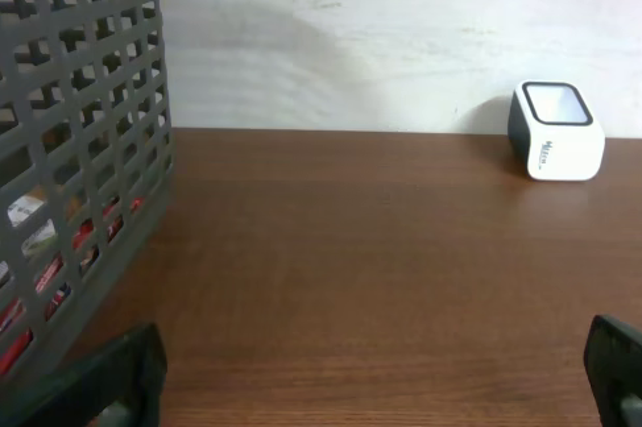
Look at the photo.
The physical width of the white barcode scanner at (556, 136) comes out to 0.118 meters.
